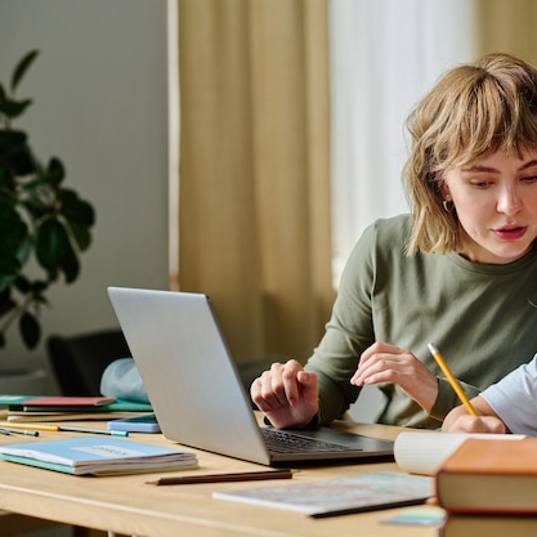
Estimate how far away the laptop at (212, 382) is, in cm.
233.2
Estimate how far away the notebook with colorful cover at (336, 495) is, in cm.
201.7
